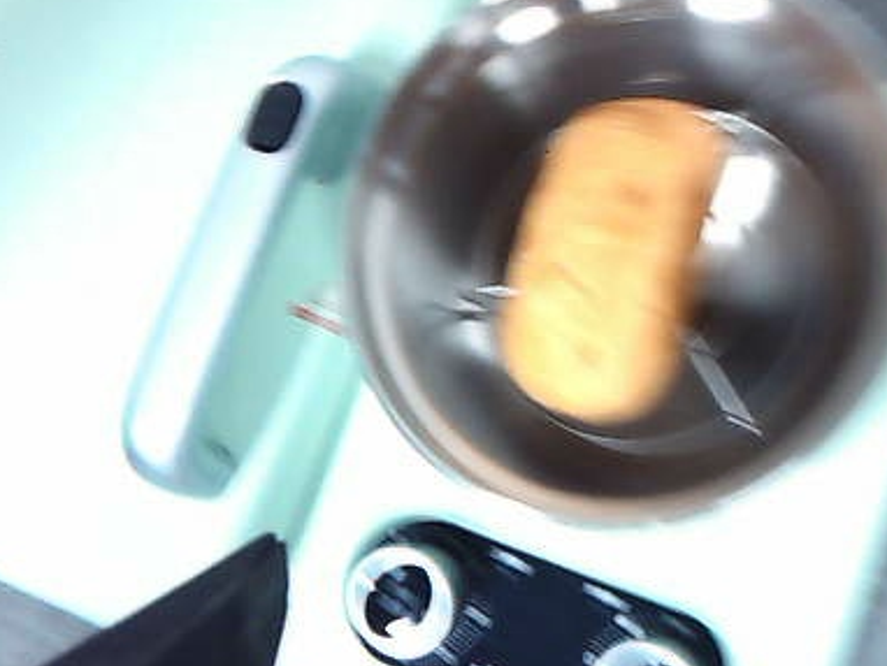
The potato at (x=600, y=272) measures 5.0 centimeters across.
